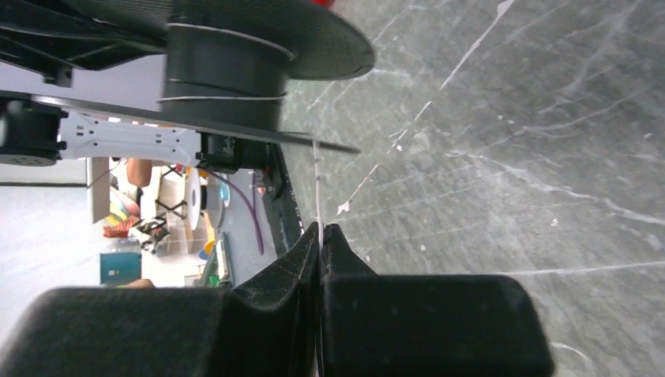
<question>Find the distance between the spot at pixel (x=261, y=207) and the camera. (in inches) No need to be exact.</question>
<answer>Approximately 29 inches</answer>
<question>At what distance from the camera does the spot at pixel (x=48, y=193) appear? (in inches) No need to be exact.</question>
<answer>Approximately 112 inches</answer>
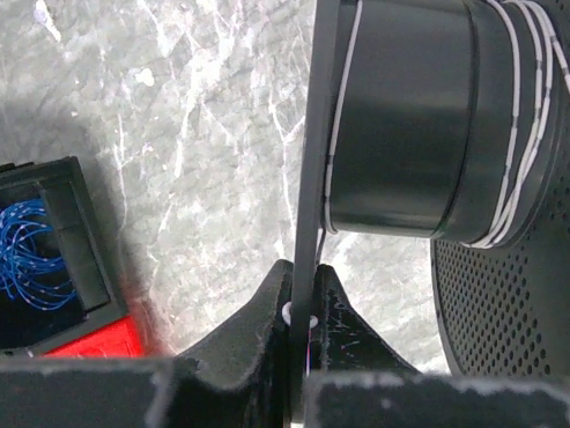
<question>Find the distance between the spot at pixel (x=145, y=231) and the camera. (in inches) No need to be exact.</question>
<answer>Approximately 15 inches</answer>
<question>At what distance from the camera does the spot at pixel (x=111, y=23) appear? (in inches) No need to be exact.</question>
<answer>Approximately 13 inches</answer>
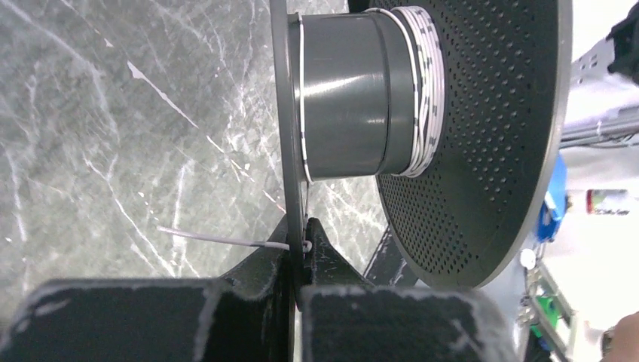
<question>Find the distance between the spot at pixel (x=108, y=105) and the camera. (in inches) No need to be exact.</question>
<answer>Approximately 13 inches</answer>
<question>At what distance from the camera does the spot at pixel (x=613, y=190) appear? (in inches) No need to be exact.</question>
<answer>Approximately 34 inches</answer>
